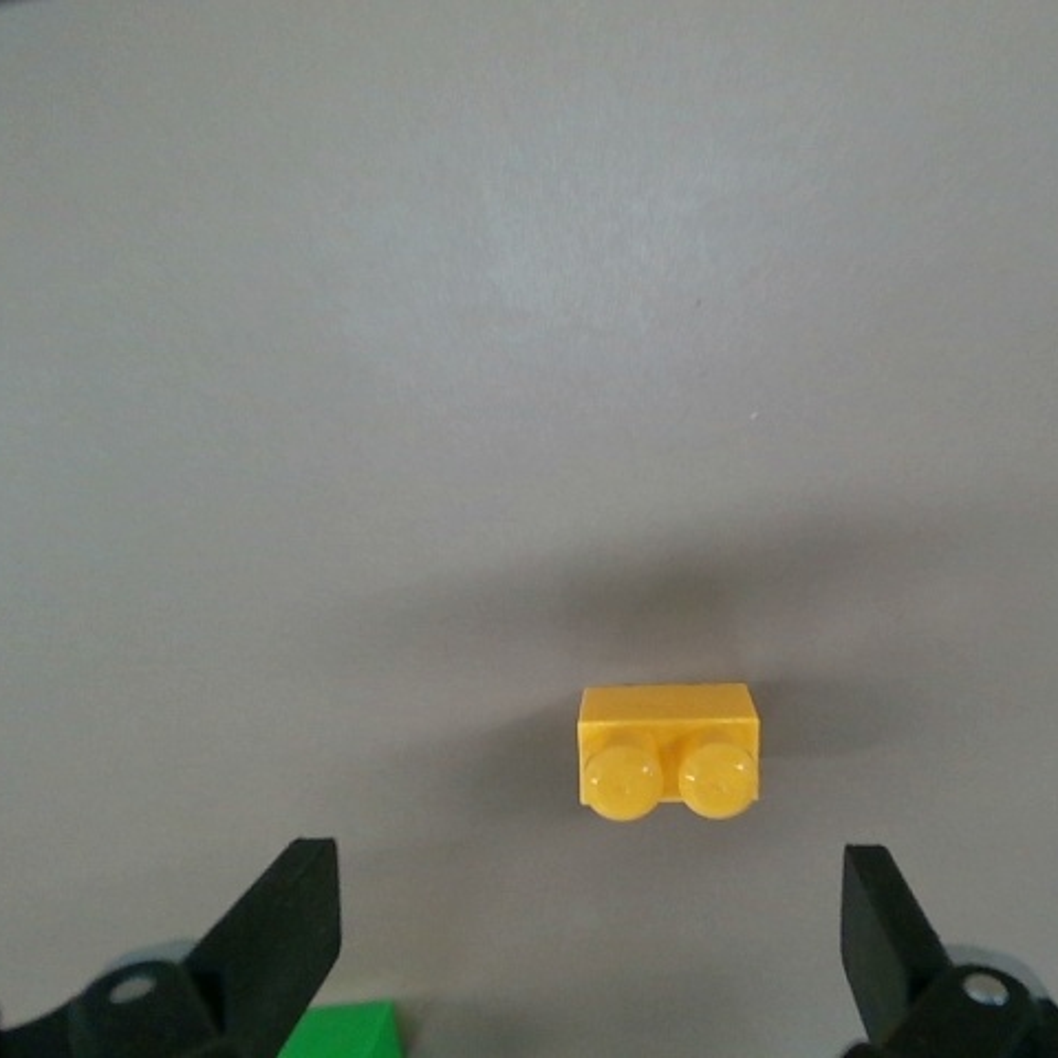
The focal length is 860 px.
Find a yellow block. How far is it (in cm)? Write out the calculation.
Location: (657, 743)
Edges: (581, 754), (757, 750)
Apparent size = √((757 − 581)² + (754 − 750)²) = 176 px
Real size ≈ 6.0 cm
Depth = focal length × real size ÷ apparent size = 860 × 6.0 ÷ 176 = 29.3 cm
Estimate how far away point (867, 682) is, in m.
0.328
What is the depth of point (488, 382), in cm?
30.7
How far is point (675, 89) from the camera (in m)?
0.292
